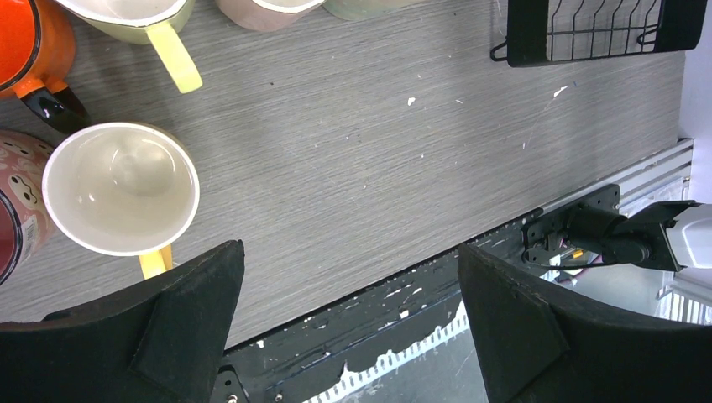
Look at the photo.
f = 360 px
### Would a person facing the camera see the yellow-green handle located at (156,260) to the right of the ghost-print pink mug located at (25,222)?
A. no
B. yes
A

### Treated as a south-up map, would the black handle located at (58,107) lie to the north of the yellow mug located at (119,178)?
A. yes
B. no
B

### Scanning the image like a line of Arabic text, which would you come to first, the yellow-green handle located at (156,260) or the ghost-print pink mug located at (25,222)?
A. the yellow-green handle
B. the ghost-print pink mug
A

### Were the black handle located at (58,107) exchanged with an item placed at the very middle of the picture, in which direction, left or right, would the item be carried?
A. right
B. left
B

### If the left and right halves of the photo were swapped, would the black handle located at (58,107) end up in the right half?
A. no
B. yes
B

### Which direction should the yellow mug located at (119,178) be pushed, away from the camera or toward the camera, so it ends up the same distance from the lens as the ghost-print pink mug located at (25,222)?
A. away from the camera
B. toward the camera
B

